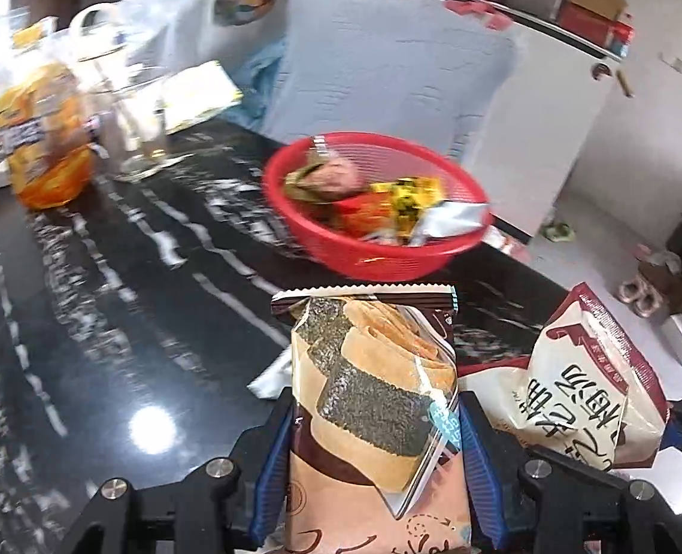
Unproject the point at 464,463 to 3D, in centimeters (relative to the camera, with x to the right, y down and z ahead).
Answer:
(3.4, 5.3, 9.1)

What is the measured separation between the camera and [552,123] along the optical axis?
4.072 ft

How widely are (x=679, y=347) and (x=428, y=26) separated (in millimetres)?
1864

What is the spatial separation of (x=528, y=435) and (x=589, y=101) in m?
1.539

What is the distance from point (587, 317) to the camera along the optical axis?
4.60 inches

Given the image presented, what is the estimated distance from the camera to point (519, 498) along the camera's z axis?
61 mm

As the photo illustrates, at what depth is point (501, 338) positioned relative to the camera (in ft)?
0.844

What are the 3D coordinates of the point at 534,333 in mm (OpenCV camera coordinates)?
(155, 44, 264)

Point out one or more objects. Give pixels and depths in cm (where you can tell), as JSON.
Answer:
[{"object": "black marble table", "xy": [76, 330], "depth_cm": 21.6}, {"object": "orange drink bottle", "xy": [41, 150]}, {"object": "blue-grey chair", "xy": [389, 72], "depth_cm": 55.9}, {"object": "brown seaweed-cracker snack bag", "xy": [370, 426], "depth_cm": 9.9}, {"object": "glass", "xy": [136, 132]}, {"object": "red basket", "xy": [376, 203], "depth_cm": 26.5}]

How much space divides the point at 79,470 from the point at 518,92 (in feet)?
5.417

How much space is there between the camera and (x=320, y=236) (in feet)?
0.736

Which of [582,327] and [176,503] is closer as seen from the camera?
[176,503]

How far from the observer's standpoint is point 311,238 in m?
0.247

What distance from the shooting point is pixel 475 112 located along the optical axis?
512mm

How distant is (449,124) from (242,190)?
0.363 m

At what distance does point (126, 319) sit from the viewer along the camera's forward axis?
0.229 metres

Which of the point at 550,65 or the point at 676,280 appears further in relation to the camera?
the point at 676,280

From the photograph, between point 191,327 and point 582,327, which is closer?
point 582,327
